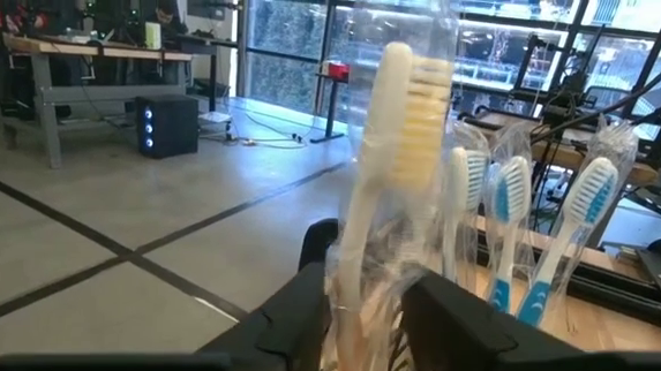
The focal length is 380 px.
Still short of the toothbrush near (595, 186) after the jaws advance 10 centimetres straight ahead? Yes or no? no
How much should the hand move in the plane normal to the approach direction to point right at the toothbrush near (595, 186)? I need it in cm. right by 10.6 centimetres, up by 1.0 centimetres
